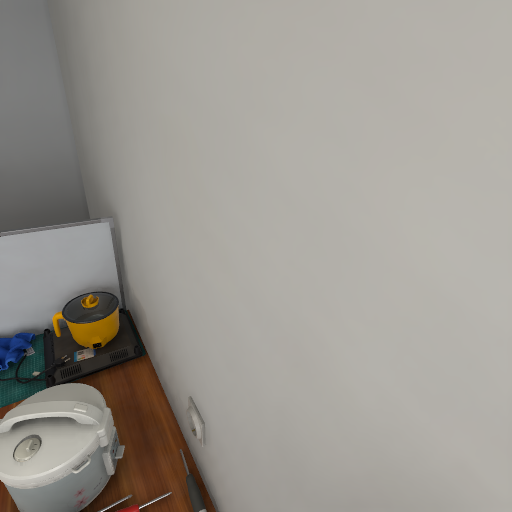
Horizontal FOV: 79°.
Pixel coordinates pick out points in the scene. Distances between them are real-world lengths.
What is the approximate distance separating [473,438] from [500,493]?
2.9 cm

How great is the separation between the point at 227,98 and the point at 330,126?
157mm

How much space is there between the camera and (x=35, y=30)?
1.757 m

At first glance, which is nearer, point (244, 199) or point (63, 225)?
point (244, 199)

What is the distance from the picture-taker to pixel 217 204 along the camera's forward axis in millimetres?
407

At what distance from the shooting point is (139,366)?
109.6 centimetres

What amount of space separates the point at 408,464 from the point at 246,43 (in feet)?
1.213

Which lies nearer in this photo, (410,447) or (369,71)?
(369,71)

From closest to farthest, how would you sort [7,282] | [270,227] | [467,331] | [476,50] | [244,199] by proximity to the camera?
[476,50] < [467,331] < [270,227] < [244,199] < [7,282]

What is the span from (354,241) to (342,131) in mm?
77

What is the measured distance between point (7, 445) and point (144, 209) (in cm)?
57.0

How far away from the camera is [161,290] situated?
31.11 inches

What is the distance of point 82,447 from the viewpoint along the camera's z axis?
652mm

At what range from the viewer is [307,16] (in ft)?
0.719

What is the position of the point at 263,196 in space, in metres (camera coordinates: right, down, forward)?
(0.008, -0.060, 0.312)

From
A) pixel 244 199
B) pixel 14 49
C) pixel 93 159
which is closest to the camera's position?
pixel 244 199

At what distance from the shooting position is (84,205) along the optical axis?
2.274 m

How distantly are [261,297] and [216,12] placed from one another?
0.302 m

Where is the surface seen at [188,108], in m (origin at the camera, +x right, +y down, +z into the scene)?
(-0.092, -0.200, 0.422)

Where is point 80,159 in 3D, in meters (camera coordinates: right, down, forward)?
(-1.126, -0.619, 1.997)

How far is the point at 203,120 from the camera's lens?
391 millimetres

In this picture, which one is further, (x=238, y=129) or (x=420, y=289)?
(x=238, y=129)

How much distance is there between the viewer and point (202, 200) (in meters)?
0.446
